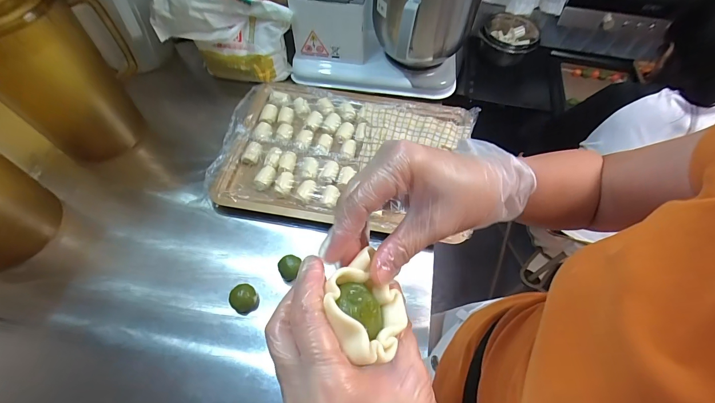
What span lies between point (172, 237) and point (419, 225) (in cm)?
91.3

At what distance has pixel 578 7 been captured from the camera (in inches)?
55.40

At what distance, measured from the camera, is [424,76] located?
78.7 centimetres

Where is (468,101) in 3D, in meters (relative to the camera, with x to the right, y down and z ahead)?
(0.471, -0.423, 1.408)

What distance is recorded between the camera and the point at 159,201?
837 mm

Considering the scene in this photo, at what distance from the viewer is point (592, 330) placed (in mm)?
195

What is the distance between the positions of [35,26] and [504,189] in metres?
0.73

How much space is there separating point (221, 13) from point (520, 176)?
75.0 centimetres

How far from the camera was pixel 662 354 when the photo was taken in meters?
0.16

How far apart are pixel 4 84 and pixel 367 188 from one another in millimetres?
717

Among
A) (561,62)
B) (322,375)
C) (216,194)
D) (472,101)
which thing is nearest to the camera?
(322,375)

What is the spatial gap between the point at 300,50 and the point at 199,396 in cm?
74.9

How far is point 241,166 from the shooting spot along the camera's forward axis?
66.0 centimetres

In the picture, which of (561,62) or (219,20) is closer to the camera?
(219,20)

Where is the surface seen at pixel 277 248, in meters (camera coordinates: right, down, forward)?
(-0.255, 0.150, 1.056)

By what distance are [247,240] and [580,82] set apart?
1596 mm

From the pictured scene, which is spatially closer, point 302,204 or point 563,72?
point 302,204

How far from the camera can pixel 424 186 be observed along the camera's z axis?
0.633 feet

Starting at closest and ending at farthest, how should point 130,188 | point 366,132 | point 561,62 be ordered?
point 366,132
point 130,188
point 561,62

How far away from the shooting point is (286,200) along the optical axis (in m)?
0.62

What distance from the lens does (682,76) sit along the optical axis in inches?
31.35

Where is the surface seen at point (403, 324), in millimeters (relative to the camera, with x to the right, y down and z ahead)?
(26, 68, 185)

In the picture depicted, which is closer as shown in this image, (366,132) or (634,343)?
(634,343)
